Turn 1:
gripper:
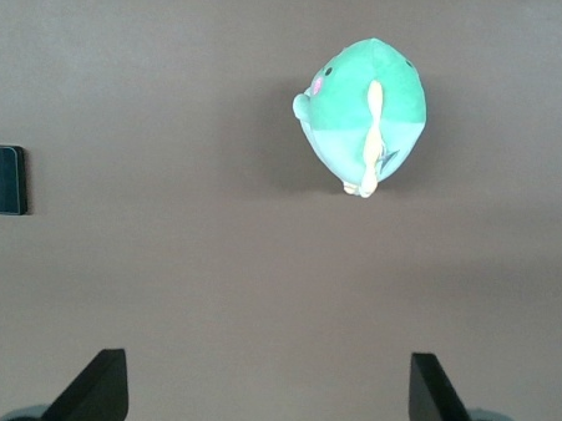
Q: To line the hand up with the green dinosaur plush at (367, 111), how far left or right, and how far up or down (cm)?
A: right by 6.4 centimeters / up by 9.6 centimeters
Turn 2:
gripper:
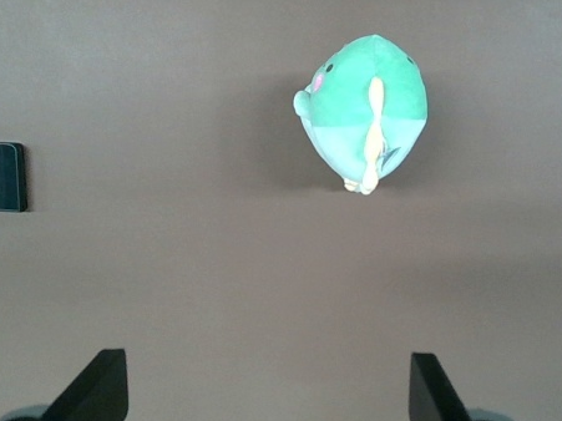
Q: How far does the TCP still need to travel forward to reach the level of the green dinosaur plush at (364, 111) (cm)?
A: 24.6 centimeters
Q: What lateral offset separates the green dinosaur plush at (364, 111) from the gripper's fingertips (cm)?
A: right by 6.2 centimeters
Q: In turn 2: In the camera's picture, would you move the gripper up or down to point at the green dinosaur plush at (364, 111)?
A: up
